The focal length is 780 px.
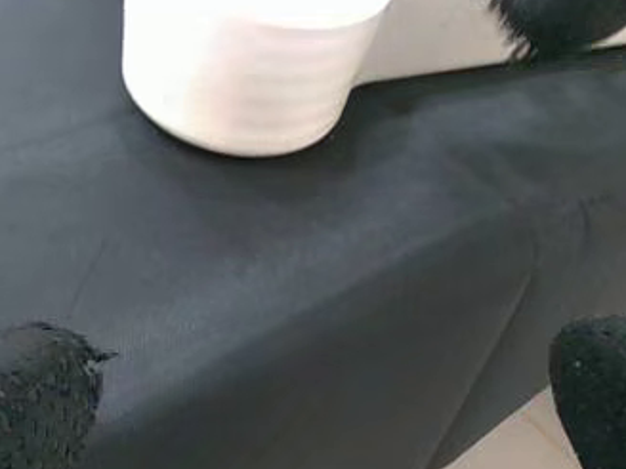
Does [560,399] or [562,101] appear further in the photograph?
[562,101]

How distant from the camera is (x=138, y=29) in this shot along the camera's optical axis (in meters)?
0.210

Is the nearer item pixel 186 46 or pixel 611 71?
pixel 186 46

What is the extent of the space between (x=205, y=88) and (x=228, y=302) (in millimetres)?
58

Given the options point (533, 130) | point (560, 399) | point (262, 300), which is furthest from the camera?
point (533, 130)

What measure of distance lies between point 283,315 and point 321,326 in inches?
0.44

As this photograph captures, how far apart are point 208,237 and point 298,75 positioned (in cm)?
4.9

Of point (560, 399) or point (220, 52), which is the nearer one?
point (560, 399)

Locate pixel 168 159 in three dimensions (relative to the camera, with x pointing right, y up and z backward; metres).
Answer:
(-0.041, 0.021, -0.221)

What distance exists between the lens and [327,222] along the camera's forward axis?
8.66 inches

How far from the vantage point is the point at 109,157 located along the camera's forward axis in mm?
216

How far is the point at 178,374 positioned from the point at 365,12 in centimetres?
10.3

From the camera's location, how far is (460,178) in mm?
247

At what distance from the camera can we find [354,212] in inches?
8.85

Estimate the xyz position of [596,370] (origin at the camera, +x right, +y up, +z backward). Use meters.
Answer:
(0.033, -0.016, -0.092)

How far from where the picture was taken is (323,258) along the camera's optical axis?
211mm

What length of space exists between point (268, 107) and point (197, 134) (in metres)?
0.022

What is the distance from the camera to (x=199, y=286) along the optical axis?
194 millimetres

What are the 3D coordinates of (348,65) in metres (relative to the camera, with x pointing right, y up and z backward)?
(0.009, 0.046, -0.218)

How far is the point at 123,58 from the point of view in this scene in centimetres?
24.5

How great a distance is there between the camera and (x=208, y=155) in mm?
226

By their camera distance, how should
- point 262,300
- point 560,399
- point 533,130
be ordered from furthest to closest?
1. point 533,130
2. point 262,300
3. point 560,399

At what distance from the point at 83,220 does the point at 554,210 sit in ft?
0.480
